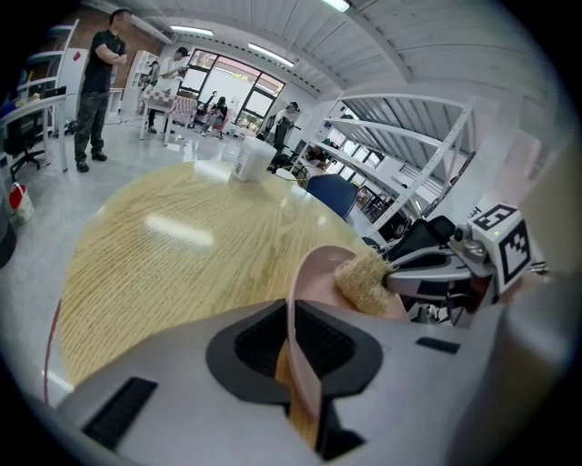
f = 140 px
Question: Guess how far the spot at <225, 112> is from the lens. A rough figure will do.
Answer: Around 9 feet

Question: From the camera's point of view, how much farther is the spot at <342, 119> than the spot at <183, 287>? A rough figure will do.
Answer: Around 4 feet

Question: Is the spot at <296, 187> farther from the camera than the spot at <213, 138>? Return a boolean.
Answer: False

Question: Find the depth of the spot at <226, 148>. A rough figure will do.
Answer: Around 9 feet

